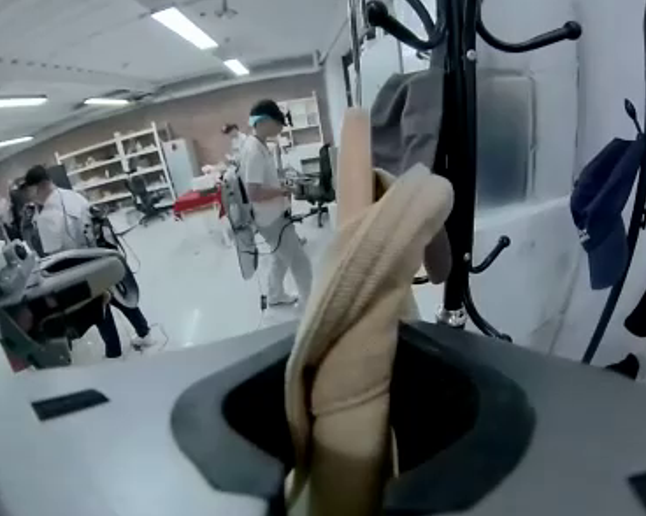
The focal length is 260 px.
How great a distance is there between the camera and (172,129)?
419.7 cm

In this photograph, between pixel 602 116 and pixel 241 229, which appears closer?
pixel 602 116

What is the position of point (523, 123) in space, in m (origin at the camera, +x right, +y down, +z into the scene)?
(0.469, -0.291, 0.453)

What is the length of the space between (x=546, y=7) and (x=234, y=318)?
2725 millimetres

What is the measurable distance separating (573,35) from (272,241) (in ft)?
6.563

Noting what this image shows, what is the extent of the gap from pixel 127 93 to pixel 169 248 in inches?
121.15

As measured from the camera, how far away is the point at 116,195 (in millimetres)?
4826

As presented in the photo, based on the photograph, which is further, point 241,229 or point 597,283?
point 241,229

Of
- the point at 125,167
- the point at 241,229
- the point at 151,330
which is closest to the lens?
the point at 241,229

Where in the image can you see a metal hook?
(357,50)

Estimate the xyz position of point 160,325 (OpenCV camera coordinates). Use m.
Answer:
(-1.517, 0.688, 2.430)

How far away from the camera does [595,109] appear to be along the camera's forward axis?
40.2 cm

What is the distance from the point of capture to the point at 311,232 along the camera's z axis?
3.579 m

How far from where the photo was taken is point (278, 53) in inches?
133.62

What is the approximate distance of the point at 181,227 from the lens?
15.520 feet

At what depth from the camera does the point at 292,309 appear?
2415 millimetres

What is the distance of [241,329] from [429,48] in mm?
2389

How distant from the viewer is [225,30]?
8.399 ft
